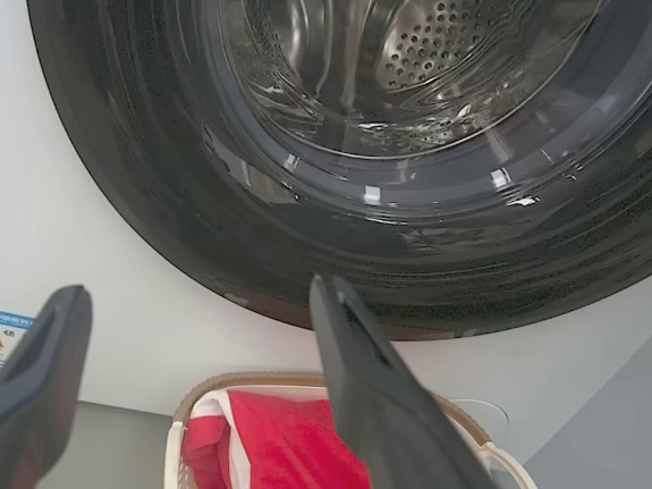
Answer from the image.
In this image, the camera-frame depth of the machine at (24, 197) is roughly thirty-seven centimetres.
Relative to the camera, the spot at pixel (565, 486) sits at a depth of sixty-six centimetres.
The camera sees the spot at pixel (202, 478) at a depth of forty-four centimetres.
